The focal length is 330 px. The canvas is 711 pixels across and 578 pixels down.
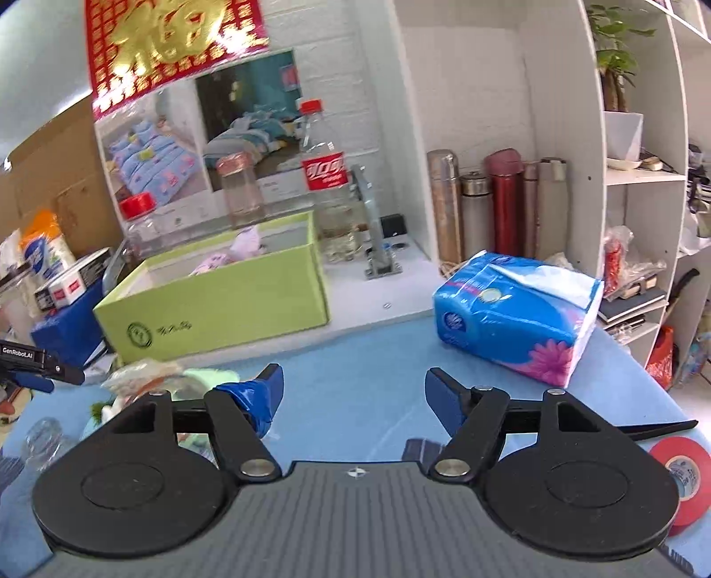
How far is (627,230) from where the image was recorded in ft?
1.689

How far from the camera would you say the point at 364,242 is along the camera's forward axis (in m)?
0.522

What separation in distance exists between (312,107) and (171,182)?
29.7 centimetres

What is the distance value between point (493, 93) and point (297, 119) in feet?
1.209

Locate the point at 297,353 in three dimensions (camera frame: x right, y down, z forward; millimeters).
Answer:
(-61, 63, 325)

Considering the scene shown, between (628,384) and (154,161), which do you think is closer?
(628,384)

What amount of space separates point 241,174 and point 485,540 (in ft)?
1.534

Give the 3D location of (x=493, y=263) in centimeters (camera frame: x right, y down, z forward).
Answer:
(12.4, -2.4, 28.4)

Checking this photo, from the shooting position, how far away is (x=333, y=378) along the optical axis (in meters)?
0.284

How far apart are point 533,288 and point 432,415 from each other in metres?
0.126

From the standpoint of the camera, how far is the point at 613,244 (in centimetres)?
52.7

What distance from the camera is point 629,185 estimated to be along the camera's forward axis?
23.92 inches

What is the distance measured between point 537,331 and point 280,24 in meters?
0.587

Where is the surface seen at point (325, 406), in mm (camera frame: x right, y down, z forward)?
(-27, 94, 257)

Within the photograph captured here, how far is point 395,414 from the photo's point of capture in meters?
0.236

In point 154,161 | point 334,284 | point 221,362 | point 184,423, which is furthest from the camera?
point 154,161

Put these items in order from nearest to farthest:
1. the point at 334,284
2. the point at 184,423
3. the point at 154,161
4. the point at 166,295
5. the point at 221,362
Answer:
1. the point at 184,423
2. the point at 166,295
3. the point at 221,362
4. the point at 334,284
5. the point at 154,161

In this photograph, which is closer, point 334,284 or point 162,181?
point 334,284

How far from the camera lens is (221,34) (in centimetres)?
40.6

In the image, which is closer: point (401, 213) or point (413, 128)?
point (413, 128)

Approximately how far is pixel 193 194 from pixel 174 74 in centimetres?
22.9

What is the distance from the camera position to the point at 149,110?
0.434m

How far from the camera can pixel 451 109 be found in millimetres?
523
